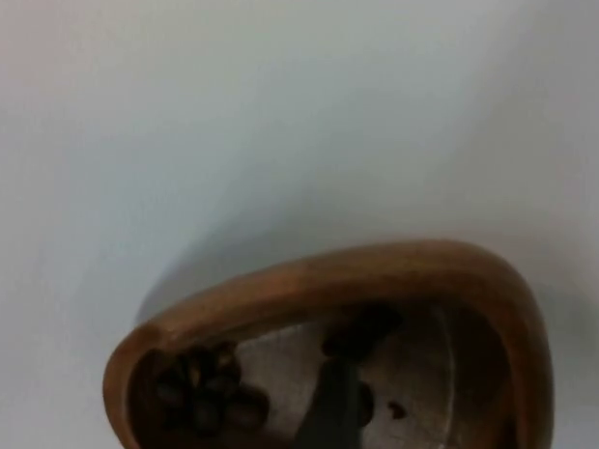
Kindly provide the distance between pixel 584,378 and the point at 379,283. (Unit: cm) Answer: 5.8 cm
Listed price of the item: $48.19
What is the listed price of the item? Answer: $48.19
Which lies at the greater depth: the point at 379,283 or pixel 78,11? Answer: pixel 78,11
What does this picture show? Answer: It shows part of a brown, rounded-edged container holding several small dark objects, set against a pale plain surface.
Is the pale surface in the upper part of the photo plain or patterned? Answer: It is plain, with only soft shading and shadows across it.
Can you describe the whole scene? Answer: A brown, smooth-rimmed container sits at the bottom of the view, cut off by the lower edge, with a cluster of small dark rounded items at its left and a few more dark shapes further right. The rest of the view is a plain, pale bluish-grey surface with soft shadows. The image is dim and somewhat blurry.
